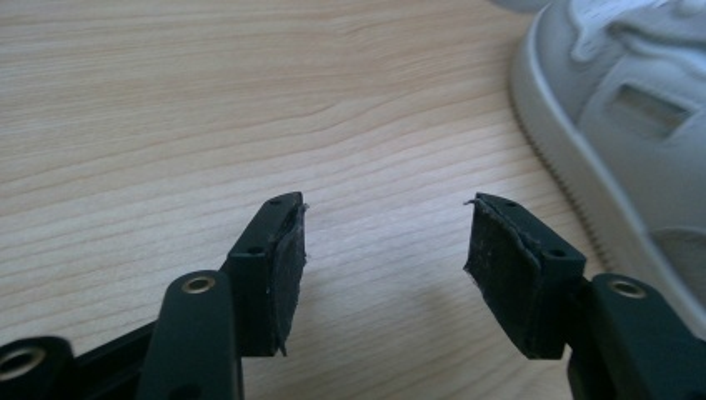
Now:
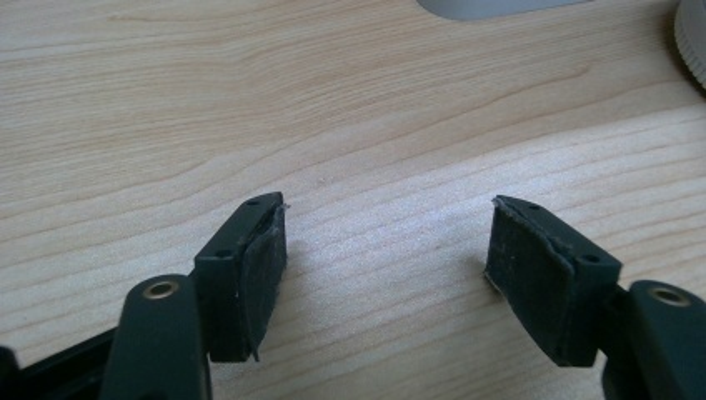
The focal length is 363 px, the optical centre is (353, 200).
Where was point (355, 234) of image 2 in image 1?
[460, 161]
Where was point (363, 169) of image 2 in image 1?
[459, 116]
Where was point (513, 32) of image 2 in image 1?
hidden
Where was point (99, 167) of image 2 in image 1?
[249, 105]
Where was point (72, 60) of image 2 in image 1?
[208, 25]
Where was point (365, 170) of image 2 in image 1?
[460, 118]
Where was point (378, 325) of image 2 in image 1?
hidden
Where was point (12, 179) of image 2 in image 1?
[183, 110]
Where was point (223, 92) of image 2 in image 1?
[338, 55]
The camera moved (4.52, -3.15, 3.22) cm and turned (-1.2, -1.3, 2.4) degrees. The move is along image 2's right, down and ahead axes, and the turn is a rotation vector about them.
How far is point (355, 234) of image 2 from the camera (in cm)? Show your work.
In image 1: (460, 161)
Lens distortion: small
Without the rotation = (460, 161) rotated by (1.2, 1.3, -2.4) degrees = (467, 148)
Disparity in x = 467 − 355 = 112 px
Pixels from centre = 467 − 353 = 114 px
Depth = (focal length × move right − pixels from centre × move ahead) / disparity = (363 × 4.52 − 114 × 3.22) / 112 = (1640.76 − 367.08) / 112 = 1273.68 / 112 = 11.4 cm
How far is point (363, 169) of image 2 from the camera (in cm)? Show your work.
In image 1: (459, 116)
Lens distortion: small
Without the rotation = (459, 116) rotated by (1.2, 1.3, -2.4) degrees = (465, 103)
Disparity in x = 465 − 363 = 102 px
Pixels from centre = 465 − 353 = 112 px
Depth = (focal length × move right − pixels from centre × move ahead) / disparity = (363 × 4.52 − 112 × 3.22) / 102 = (1640.76 − 360.64) / 102 = 1280.12 / 102 = 12.6 cm
